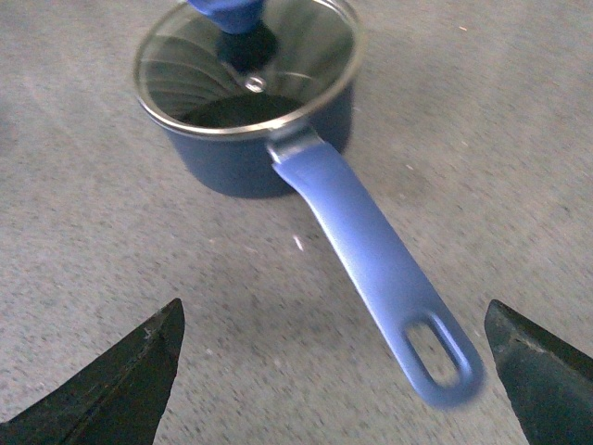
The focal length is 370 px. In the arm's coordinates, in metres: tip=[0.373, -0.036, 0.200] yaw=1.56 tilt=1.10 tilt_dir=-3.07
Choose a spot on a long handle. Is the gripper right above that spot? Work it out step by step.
Long handle: at (400, 297)
Going straight down, the gripper lands at: (341, 397)
Gap right in the image ≈ 0.030 m
Gap up in the image ≈ 0.026 m
Image right, in the arm's axes = (cos(yaw), sin(yaw)) = (cos(1.56), sin(1.56)) = (0.011, 1.000)
Image up, in the arm's axes = (-sin(yaw), cos(yaw)) = (-1.000, 0.011)
Move = gap right × image right + gap up × image up = 0.030 × (0.011, 1.000) + 0.026 × (-1.000, 0.011) = (-0.026, 0.030) m
New position = tip + move = (0.373, -0.036) + (-0.026, 0.030) = (0.347, -0.006) m
Distance to move = √((-0.026)² + 0.030²) = 0.040 m
Lined up (within 0.02 m)? 0.040 ≥ 0.02, so no
